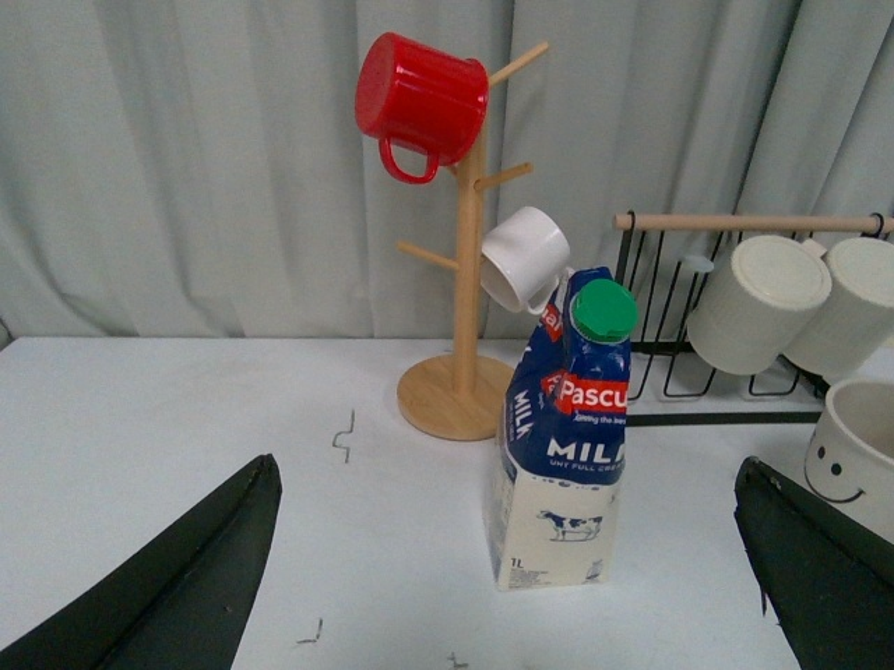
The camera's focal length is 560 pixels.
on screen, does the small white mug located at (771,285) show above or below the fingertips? above
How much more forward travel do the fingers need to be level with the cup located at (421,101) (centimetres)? 30.9
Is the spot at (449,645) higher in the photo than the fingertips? no
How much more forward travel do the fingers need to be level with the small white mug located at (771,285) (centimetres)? 30.5
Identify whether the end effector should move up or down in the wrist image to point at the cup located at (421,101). up
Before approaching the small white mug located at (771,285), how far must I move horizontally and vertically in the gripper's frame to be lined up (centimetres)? 23.7 right / 10.1 down
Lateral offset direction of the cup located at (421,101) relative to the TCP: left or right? left
